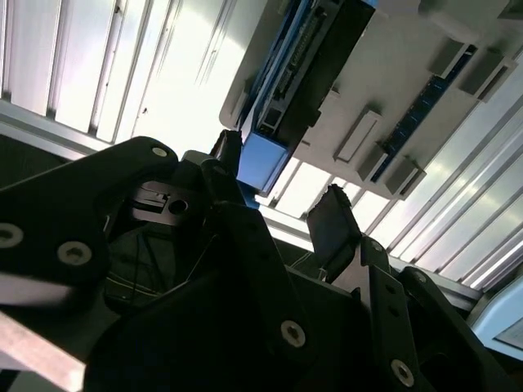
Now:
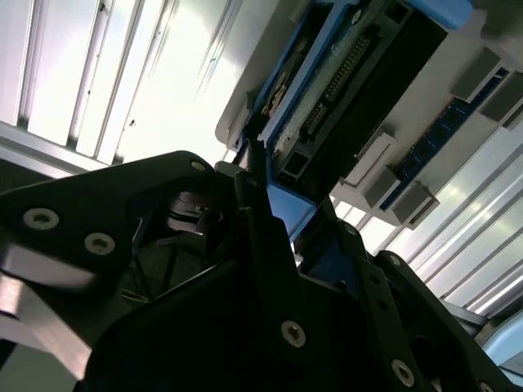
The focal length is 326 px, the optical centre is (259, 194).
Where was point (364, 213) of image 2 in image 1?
[358, 188]
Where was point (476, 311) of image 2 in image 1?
[471, 285]
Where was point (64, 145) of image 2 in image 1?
[86, 133]
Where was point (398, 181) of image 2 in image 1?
[385, 154]
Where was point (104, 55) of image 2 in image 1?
[119, 52]
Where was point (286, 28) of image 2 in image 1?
[277, 20]
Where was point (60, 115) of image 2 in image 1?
[83, 106]
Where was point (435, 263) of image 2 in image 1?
[430, 235]
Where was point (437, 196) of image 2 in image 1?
[426, 168]
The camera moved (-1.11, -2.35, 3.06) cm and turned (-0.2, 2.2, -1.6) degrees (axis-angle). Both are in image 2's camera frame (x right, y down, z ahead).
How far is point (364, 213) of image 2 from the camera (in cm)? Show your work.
Match in image 1: (358, 188)
Lens distortion: small
Without the rotation = (358, 188) rotated by (0.2, -2.2, 1.6) degrees = (345, 189)
Parallax in y = 189 - 213 = -24 px
Pixels from centre = 189 - 194 = -5 px
Depth = (focal length × move down - pixels from centre × move ahead) / parallax = (326 × (-2.35) - (-5) × 3.06) / (-24) = (-766.1 - (-15.3)) / (-24) = -750.8 / (-24) = 31.3 cm
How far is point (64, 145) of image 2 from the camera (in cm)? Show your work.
Match in image 1: (86, 133)
Lens distortion: small
Without the rotation = (86, 133) rotated by (0.2, -2.2, 1.6) degrees = (71, 125)
Parallax in y = 125 - 145 = -20 px
Pixels from centre = 125 - 194 = -69 px
Depth = (focal length × move down - pixels from centre × move ahead) / parallax = (326 × (-2.35) - (-69) × 3.06) / (-20) = (-766.1 - (-211.14)) / (-20) = -554.96 / (-20) = 27.7 cm
